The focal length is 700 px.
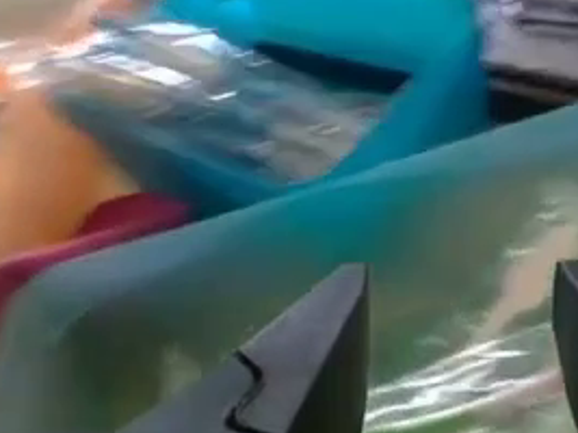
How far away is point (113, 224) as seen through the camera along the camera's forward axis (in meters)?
0.319

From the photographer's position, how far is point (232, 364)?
0.073 metres

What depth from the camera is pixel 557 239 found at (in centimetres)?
20.7

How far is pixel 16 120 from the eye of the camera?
1.121 feet

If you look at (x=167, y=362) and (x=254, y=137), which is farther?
(x=254, y=137)

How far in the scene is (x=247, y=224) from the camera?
0.238 meters

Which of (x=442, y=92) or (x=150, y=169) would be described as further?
(x=150, y=169)

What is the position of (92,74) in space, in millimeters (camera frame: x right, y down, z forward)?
(-88, -65, 333)

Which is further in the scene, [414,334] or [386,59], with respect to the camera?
[386,59]

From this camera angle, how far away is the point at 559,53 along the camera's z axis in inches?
67.23

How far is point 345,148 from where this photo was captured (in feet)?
0.962

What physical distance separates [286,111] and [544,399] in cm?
17.2

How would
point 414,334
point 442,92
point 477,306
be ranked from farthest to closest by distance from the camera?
point 442,92
point 414,334
point 477,306

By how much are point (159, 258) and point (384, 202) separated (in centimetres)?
7.7

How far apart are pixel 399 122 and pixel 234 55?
11.3 cm

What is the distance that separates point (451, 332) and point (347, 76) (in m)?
0.179

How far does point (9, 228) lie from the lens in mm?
327

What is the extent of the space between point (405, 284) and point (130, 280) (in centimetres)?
9.3

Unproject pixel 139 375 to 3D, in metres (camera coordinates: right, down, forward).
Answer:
(-0.047, 0.051, 0.243)

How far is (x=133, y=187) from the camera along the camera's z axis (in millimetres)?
356

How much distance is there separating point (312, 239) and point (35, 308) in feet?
0.296

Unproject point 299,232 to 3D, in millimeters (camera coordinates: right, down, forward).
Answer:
(4, 5, 239)

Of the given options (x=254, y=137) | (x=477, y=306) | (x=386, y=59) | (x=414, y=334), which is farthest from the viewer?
(x=386, y=59)
